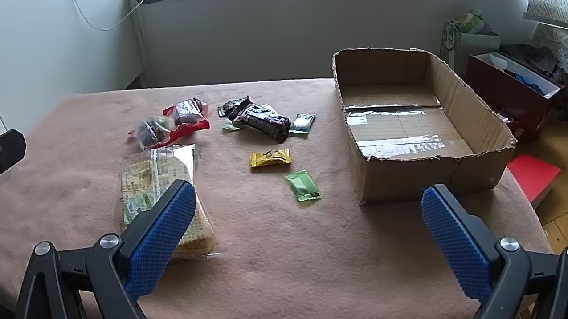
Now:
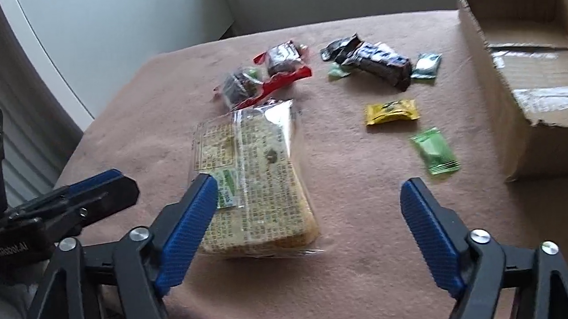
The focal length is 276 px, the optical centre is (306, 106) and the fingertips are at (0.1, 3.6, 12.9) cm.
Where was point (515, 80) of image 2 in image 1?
[373, 134]
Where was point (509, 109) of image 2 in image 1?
[354, 153]
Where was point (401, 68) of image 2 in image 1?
[280, 125]
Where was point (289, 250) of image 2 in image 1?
[195, 252]
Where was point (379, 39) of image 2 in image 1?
[266, 101]
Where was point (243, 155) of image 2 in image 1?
[158, 182]
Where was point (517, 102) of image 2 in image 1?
[359, 147]
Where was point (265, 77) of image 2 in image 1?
[172, 126]
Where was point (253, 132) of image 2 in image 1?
[165, 166]
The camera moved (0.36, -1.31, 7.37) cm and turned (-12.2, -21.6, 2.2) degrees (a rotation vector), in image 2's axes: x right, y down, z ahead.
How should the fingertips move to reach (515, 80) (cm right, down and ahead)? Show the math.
Match in image 1: (373, 134)
Lens distortion: too large to triangulate
Estimated depth ≈ 21.2 cm
Right of the camera ≈ 20.4 cm
Down from the camera ≈ -2.5 cm
From the fingertips = (right, down, depth) − fingertips = (20.4, -2.5, 21.2) − (0.1, 3.6, 12.9) = (20.3, -6.1, 8.3) cm
Between the fingers? no
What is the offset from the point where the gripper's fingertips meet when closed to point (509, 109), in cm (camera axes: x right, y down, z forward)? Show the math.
Match in image 1: (354, 153)
Lens distortion: too large to triangulate
Estimated depth ≈ 13.4 cm
Right of the camera ≈ 12.3 cm
Down from the camera ≈ 0.2 cm
From the fingertips = (right, down, depth) − fingertips = (12.3, 0.2, 13.4) − (0.1, 3.6, 12.9) = (12.2, -3.4, 0.5) cm
Between the fingers? no
